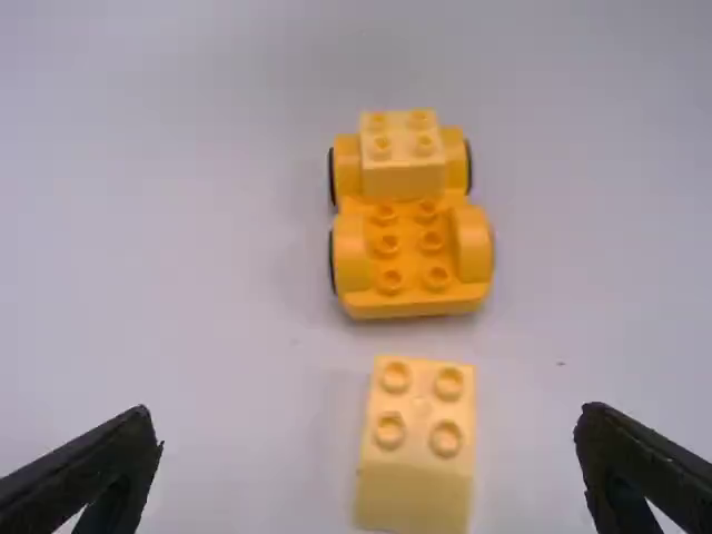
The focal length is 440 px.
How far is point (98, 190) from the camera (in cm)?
22.1
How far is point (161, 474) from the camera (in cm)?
14.2
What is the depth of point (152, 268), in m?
0.19
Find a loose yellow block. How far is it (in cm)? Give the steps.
Position in the image: (417, 446)
Opposite edges: (361, 442), (474, 451)
Size in the image = √((474 - 361)² + (451 - 442)²) = 113 px
Physical size ≈ 3.2 cm
Depth = focal length · physical size / size in the image = 440 · 3.2 / 113 = 12.5 cm
